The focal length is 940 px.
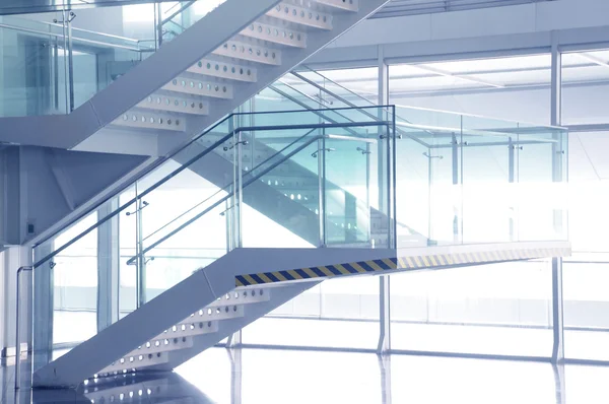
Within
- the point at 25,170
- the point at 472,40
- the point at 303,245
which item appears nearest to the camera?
the point at 303,245

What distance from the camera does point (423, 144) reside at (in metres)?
8.01

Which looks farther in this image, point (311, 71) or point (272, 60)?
point (311, 71)

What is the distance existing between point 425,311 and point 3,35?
6633 millimetres

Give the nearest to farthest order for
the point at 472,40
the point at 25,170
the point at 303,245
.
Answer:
the point at 303,245 → the point at 25,170 → the point at 472,40

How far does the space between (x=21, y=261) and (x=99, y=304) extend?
3734mm

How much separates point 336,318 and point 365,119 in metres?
6.26

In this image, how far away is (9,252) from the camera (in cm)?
1182

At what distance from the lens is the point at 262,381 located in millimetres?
9453

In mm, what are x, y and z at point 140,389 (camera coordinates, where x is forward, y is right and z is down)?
(8977, -1558, 1780)

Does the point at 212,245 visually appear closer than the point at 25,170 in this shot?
Yes

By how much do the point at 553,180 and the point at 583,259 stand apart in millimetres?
4519

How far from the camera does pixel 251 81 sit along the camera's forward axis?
28.5ft

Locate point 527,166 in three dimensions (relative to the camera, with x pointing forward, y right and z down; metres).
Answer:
(9.16, 2.16, -0.34)

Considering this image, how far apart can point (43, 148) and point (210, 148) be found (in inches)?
96.1

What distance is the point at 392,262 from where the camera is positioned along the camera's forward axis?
731 cm

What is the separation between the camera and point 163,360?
985 centimetres

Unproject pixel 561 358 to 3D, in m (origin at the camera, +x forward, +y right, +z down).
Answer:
(10.96, 2.99, 1.82)

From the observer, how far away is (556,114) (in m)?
11.0

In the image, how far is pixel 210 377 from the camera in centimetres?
974

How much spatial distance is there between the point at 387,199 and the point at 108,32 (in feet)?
9.61

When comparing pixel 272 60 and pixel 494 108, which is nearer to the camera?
pixel 272 60

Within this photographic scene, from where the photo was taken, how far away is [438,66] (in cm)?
1202
